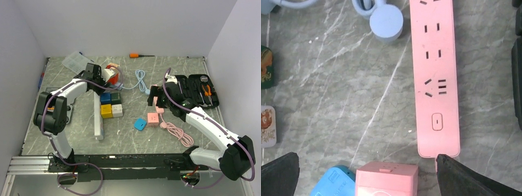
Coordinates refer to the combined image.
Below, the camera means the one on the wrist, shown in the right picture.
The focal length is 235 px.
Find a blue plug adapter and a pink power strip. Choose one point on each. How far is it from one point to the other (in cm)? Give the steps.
Blue plug adapter: pixel (331, 194), depth ≈ 29.4 cm
Pink power strip: pixel (434, 81), depth ≈ 24.6 cm
Gap in the image plane ≈ 17.7 cm
Depth gap = 29.4 - 24.6 = 4.8 cm
Straight-line distance = sqrt(gap in the image plane^2 + depth gap^2) = sqrt(17.7^2 + 4.8^2) = 18.3 cm
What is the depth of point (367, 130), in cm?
29.7
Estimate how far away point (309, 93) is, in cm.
31.8
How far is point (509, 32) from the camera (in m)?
0.25
